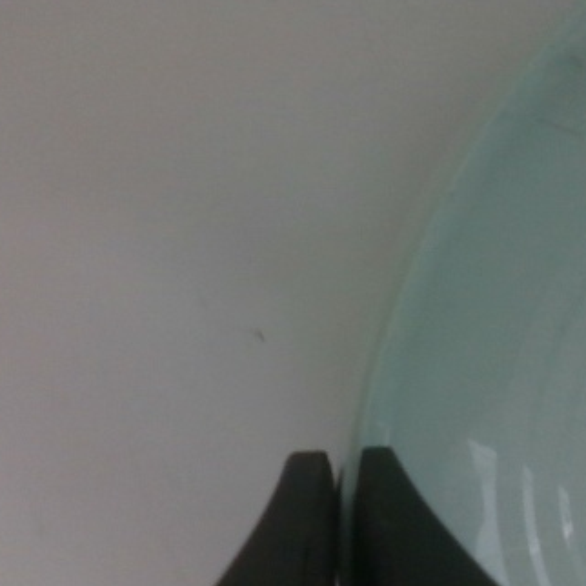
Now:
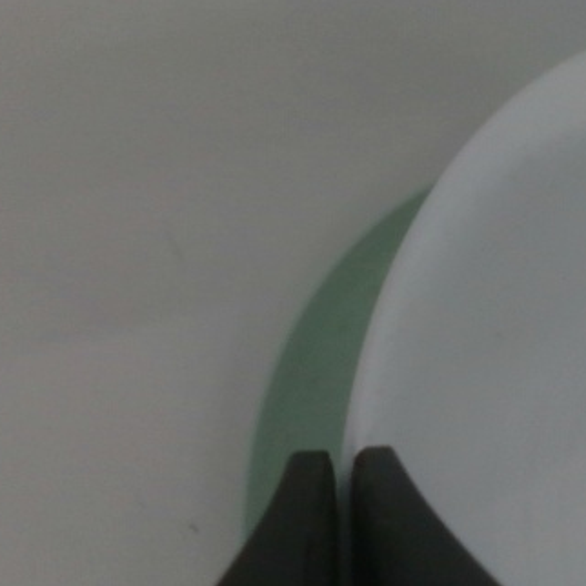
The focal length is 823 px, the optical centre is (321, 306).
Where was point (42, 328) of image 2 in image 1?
[83, 56]
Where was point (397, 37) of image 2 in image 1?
out of view
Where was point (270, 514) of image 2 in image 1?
on the gripper
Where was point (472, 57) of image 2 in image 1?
out of view
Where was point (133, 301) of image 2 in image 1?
[200, 32]
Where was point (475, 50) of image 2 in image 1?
out of view
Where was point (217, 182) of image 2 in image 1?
out of view
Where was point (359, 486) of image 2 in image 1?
on the gripper
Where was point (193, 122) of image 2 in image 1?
out of view
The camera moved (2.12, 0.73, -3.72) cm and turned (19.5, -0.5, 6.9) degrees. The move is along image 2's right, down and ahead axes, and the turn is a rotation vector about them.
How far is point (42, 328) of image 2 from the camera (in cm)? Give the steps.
Match in image 1: (83, 56)
Lens distortion: small
Corrected for the turn = (83, 56) rotated by (-19.5, 0.5, -6.9) degrees = (89, 371)
Parallax in x = 89 − 42 = 47 px
Pixels from centre = 89 − 321 = -232 px
Depth = (focal length × move right − pixels from centre × move ahead) / parallax = (823 × 2.12 − (-232) × (-3.72)) / 47 = (1744.76 − 863.04) / 47 = 881.72 / 47 = 18.8 cm
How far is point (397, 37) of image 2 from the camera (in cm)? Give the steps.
Match in image 1: out of view, so can't triangulate
Estimated depth ≈ 23.6 cm
